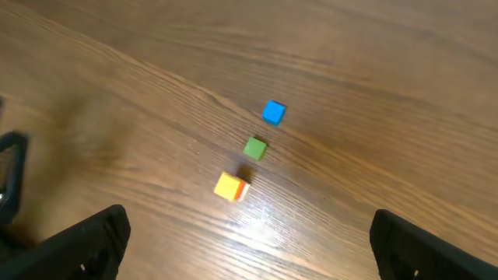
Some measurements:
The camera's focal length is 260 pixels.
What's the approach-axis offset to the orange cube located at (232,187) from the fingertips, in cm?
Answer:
The fingertips would draw level with the orange cube located at (232,187) after a forward move of 18.0 centimetres.
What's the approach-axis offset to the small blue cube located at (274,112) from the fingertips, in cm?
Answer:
The fingertips would draw level with the small blue cube located at (274,112) after a forward move of 27.5 centimetres.
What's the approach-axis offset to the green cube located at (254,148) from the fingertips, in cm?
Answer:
The fingertips would draw level with the green cube located at (254,148) after a forward move of 24.3 centimetres.
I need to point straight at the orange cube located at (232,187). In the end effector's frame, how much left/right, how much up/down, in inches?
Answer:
The in-plane displacement from the gripper axis to the orange cube located at (232,187) amounts to 0.9 inches left and 5.0 inches down.
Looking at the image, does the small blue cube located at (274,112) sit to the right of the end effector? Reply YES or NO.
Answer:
YES
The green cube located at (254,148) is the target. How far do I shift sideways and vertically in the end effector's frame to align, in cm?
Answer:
To line the gripper up with the green cube located at (254,148) in its own frame, it should move 0.5 centimetres right and 10.7 centimetres down.
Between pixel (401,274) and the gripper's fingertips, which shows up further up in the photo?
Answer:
The gripper's fingertips are further up in the photo.
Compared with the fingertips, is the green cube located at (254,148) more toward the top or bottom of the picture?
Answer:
The green cube located at (254,148) is nearer the top of the picture than the fingertips.
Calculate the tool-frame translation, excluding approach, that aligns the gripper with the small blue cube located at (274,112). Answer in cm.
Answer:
Aligning the claw with the small blue cube located at (274,112) in the gripper's own frame takes 3.3 centimetres right and 6.3 centimetres down.
